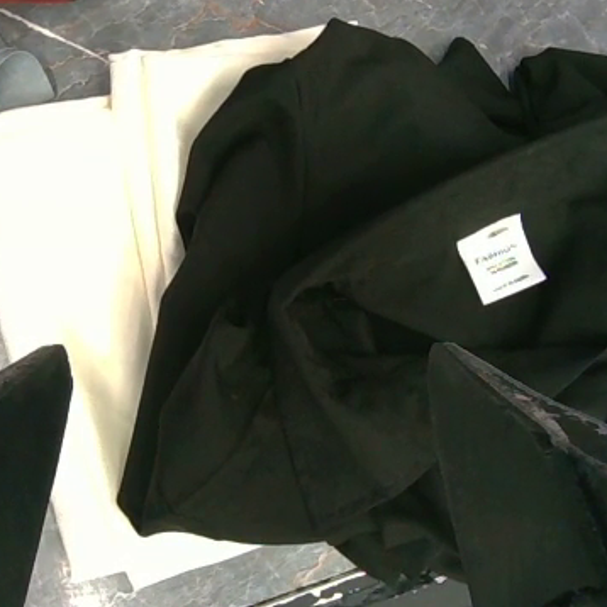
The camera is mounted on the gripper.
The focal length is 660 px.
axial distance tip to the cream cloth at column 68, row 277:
0.12m.
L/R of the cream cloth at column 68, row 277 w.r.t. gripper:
Left.
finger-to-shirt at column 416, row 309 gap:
0.16m.
